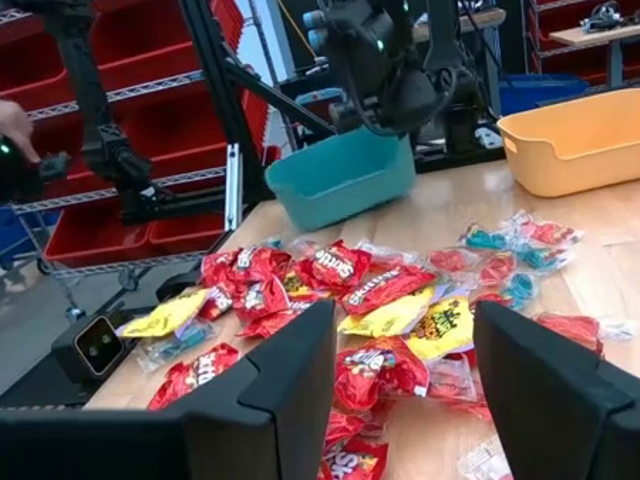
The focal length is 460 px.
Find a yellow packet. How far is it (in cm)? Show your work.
Position in the image: (174, 312)
Endpoints: (134, 337), (208, 294)
Apparent size = sqrt((208 - 134)^2 + (337 - 294)^2) = 86 px
Actual size ≈ 8.0 cm
Depth = focal length * actual size / apparent size = 460 * 8.0 / 86 = 42.8 cm
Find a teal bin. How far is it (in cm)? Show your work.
Position in the image: (367, 181)
Endpoints: (281, 200), (410, 149)
Apparent size = sqrt((410 - 281)^2 + (200 - 149)^2) = 139 px
Actual size ≈ 18.7 cm
Depth = focal length * actual size / apparent size = 460 * 18.7 / 139 = 61.9 cm
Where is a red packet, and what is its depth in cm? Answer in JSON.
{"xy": [199, 368], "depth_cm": 38.0}
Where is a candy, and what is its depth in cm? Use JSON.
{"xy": [380, 369], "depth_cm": 29.1}
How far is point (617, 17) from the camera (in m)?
2.669
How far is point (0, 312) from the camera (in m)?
2.700
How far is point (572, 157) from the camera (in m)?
0.517
